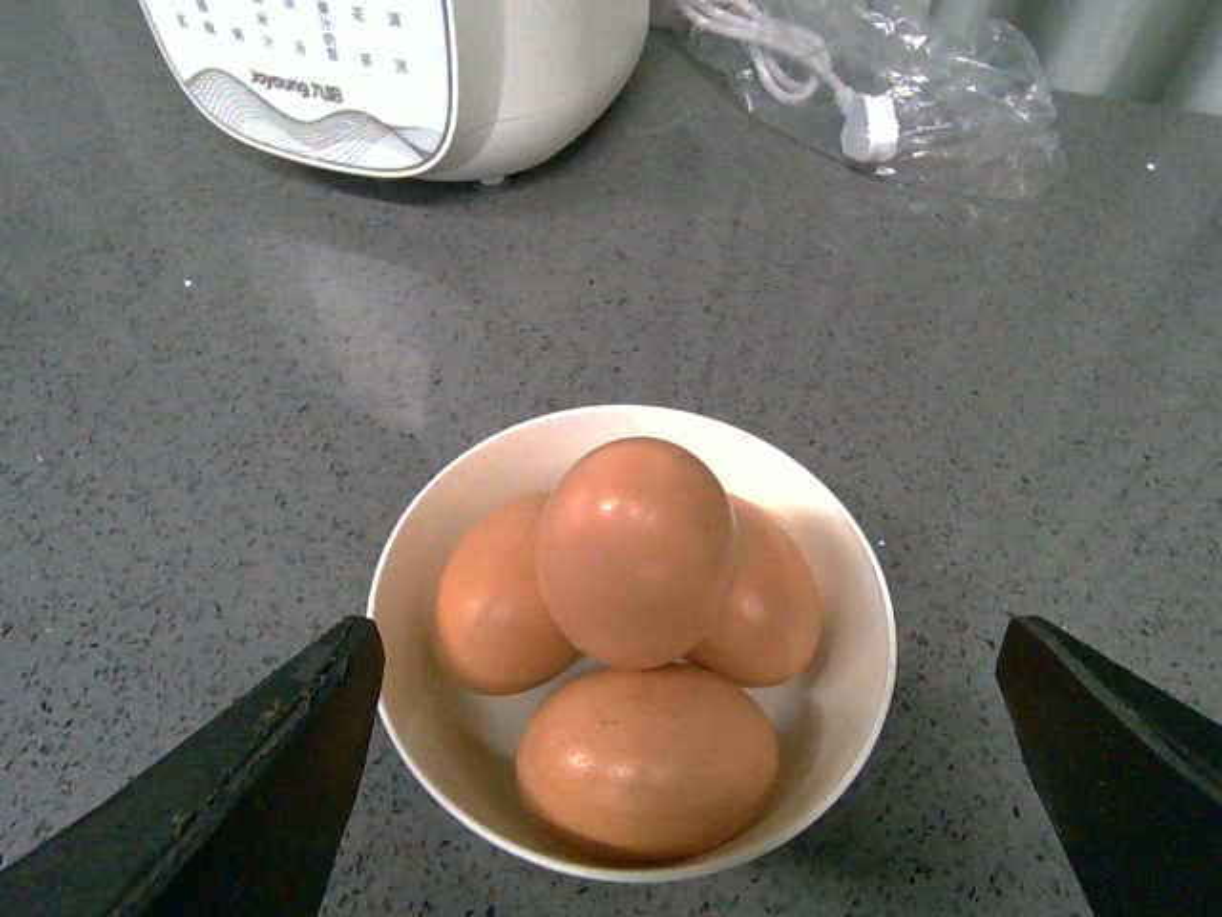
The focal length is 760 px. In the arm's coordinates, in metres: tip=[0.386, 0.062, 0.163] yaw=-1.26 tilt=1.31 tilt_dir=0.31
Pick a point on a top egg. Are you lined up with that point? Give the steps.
Top egg: at (638, 533)
Spot straight below the gripper: (649, 812)
Error right in the image ≈ -0.003 m
Error up in the image ≈ 0.034 m
Image right, in the arm's axes = (cos(yaw), sin(yaw)) = (cos(-1.26), sin(-1.26)) = (0.306, -0.952)
Image up, in the arm's axes = (-sin(yaw), cos(yaw)) = (0.952, 0.306)
Move = error right × image right + error up × image up = -0.003 × (0.306, -0.952) + 0.034 × (0.952, 0.306) = (0.031, 0.013) m
Target = tip + move = (0.386, 0.062) + (0.031, 0.013) = (0.417, 0.075) m
Length of the move = √(0.031² + 0.013²) = 0.034 m
Lined up (within 0.02 m)? 0.034 ≥ 0.02, so no
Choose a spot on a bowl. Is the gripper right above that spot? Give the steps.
Bowl: at (451, 734)
Spot straight below the gripper: (649, 812)
Error right in the image ≈ -0.042 m
Error up in the image ≈ 0.022 m
Image right, in the arm's axes = (cos(yaw), sin(yaw)) = (cos(-1.26), sin(-1.26)) = (0.306, -0.952)
Image up, in the arm's axes = (-sin(yaw), cos(yaw)) = (0.952, 0.306)
Move = error right × image right + error up × image up = -0.042 × (0.306, -0.952) + 0.022 × (0.952, 0.306) = (0.008, 0.047) m
Target = tip + move = (0.386, 0.062) + (0.008, 0.047) = (0.394, 0.109) m
Length of the move = √(0.008² + 0.047²) = 0.048 m
Lined up (within 0.02 m)? 0.048 ≥ 0.02, so no
